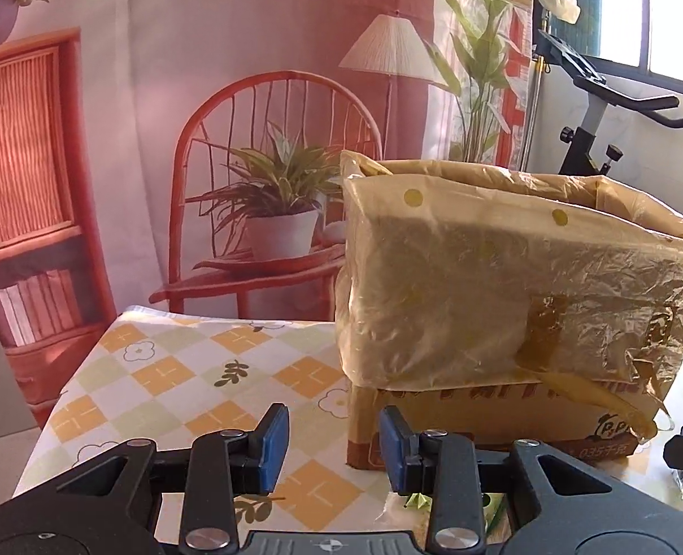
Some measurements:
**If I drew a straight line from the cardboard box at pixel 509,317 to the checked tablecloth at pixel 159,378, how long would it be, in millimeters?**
Approximately 356 millimeters

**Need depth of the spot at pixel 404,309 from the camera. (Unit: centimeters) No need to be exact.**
Approximately 26 centimeters

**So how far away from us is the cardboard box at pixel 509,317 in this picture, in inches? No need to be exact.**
Approximately 10 inches

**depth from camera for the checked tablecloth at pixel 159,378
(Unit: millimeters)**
Approximately 418 millimeters

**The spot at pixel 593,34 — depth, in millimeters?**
Approximately 1316 millimeters

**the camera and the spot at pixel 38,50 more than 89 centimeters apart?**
No

